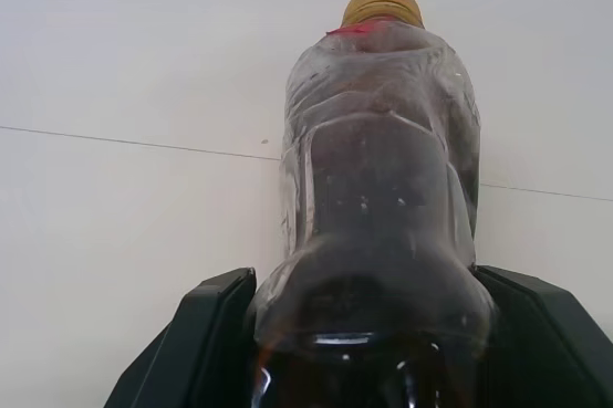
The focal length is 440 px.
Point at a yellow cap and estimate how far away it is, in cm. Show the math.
Pixel: (380, 0)
Opposite edges: (348, 4), (417, 5)
Size in the image = √((417 − 348)² + (5 − 4)²) = 69 px
Real size ≈ 2.2 cm
Depth = focal length × real size / size in the image = 440 × 2.2 / 69 = 14.0 cm
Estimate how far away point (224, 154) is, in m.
0.175
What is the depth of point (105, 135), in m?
0.179
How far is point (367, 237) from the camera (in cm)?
7.6
